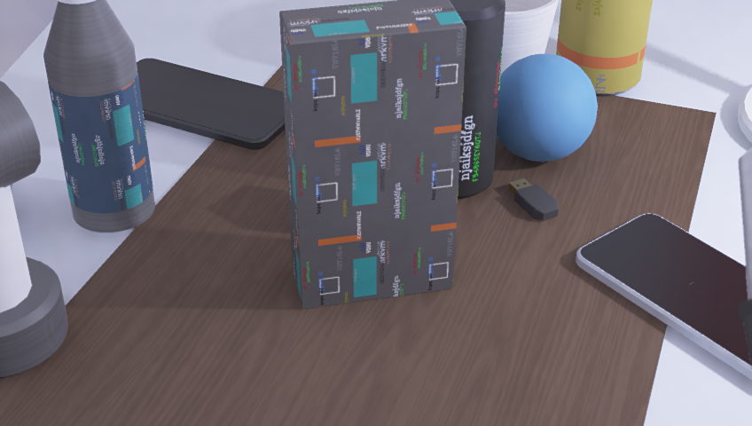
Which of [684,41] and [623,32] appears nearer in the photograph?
[623,32]

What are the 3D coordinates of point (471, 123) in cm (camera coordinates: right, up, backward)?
(6.0, 5.6, -72.0)

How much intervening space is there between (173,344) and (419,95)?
7.67 inches

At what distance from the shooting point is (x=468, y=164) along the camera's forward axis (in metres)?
0.738

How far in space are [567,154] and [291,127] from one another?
0.241 metres

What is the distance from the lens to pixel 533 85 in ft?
2.457

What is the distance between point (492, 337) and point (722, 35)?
0.437 metres

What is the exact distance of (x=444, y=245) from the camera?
660 mm

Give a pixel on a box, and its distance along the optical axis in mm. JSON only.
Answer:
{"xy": [372, 147], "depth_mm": 611}

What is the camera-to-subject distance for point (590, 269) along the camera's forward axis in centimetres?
68.8

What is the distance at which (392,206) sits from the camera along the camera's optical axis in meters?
0.636

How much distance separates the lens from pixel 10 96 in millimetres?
567

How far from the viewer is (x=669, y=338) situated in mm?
647

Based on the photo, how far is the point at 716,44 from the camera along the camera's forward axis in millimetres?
941

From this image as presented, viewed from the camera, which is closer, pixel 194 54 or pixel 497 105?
pixel 497 105

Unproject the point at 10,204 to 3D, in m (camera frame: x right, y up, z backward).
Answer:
(-0.187, 0.004, -0.590)

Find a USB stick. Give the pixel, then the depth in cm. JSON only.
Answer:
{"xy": [534, 200], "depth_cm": 74.0}

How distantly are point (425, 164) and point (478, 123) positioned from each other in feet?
0.356
